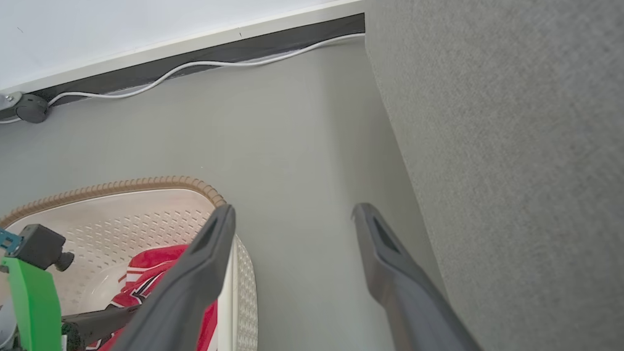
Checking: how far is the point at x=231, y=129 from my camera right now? 45.3 cm
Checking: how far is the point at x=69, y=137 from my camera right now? 50.1 cm
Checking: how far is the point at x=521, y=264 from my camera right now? 12.6 cm
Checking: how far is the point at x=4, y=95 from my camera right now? 50.5 cm
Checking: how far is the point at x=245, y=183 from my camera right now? 39.9 cm
